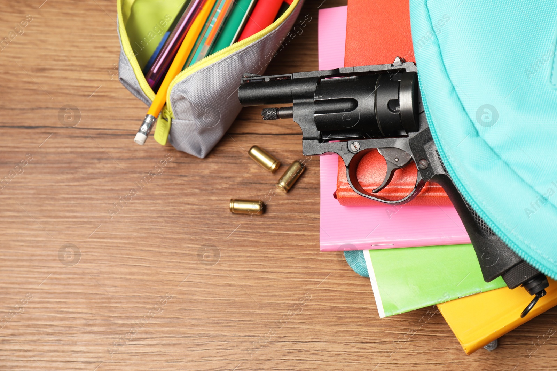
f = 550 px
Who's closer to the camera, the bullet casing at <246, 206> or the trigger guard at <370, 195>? trigger guard
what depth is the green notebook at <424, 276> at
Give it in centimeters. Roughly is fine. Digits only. 34
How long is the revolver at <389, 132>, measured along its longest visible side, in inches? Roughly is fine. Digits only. 8
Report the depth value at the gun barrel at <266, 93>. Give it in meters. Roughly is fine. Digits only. 0.34
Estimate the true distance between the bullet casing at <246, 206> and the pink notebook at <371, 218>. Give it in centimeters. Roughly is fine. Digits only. 9
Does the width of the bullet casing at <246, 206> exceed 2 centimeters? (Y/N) N
